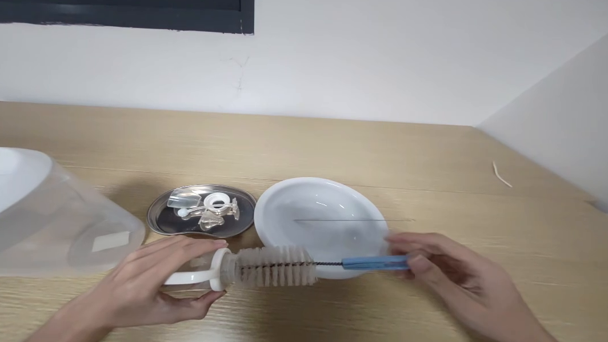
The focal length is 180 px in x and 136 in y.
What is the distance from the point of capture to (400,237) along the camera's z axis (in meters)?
0.23

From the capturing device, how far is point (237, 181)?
38.1 centimetres

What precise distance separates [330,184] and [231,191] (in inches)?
7.34

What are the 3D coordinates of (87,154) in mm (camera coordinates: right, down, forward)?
(-592, -60, 358)

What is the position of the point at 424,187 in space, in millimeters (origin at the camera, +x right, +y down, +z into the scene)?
(266, 50, 491)

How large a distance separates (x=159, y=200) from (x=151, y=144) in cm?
27.2

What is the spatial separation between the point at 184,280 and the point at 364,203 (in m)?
0.29

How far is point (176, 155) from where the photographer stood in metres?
0.41

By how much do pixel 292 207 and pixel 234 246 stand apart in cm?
12.7

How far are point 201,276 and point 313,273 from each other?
11.7cm

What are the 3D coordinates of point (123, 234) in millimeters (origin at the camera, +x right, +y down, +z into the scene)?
(-296, 141, 231)

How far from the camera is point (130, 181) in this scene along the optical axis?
309mm

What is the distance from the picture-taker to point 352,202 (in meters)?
0.33

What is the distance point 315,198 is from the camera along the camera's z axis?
1.033ft

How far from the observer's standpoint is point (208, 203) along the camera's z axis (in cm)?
31.0

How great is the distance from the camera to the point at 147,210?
261mm

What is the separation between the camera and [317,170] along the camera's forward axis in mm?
458
